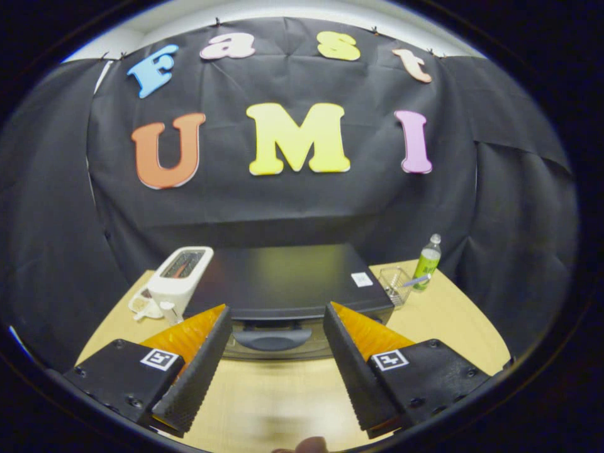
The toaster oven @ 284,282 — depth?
32.5 cm

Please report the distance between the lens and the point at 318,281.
33.0 cm

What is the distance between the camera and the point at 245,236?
68.9 cm

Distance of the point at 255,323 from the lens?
24.4 cm

